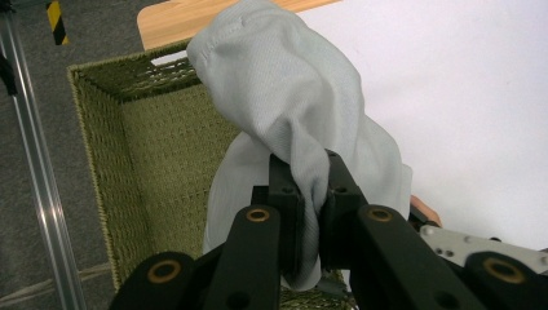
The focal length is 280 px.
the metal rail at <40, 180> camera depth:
106.6 cm
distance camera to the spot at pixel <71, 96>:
109.8 cm
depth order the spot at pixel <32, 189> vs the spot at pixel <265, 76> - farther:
the spot at pixel <32, 189>
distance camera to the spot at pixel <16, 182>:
107.9 cm
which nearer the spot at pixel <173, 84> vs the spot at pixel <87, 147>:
the spot at pixel <87, 147>
